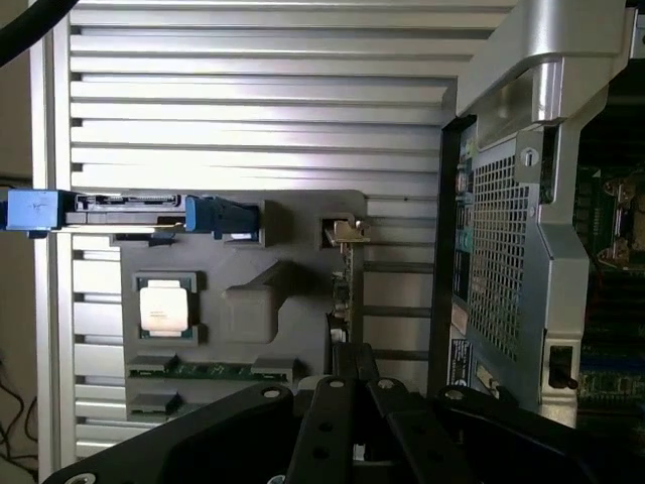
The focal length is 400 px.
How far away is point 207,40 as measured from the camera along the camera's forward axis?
1.128ft

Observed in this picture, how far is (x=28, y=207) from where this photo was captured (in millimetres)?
195

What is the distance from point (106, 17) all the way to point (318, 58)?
7.61 inches

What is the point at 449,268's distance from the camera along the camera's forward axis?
0.328 meters

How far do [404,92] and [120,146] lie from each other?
0.259m

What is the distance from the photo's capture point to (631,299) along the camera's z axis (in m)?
0.318

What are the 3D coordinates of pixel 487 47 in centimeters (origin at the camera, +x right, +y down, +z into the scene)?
(9.4, -11.2, 22.2)

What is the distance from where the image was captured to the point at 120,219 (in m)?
0.198

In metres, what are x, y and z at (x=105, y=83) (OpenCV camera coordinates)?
(-0.195, -0.147, 0.354)

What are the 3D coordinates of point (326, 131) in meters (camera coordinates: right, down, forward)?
(0.004, -0.100, 0.346)

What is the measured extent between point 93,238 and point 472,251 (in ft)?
1.077

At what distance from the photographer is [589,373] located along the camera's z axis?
326 millimetres

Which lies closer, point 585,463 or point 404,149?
point 585,463

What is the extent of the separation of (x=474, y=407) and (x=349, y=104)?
0.964 feet

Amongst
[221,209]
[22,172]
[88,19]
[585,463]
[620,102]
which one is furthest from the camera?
[22,172]

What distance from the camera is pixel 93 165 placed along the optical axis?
362 millimetres

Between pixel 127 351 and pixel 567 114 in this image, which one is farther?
pixel 127 351

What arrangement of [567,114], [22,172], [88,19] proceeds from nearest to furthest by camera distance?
[567,114], [88,19], [22,172]

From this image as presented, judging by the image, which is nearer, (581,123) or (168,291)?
(581,123)

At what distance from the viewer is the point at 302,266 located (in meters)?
0.347

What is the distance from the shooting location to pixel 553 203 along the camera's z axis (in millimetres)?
187

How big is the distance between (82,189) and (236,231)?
0.200 meters

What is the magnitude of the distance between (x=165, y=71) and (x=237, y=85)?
0.066m
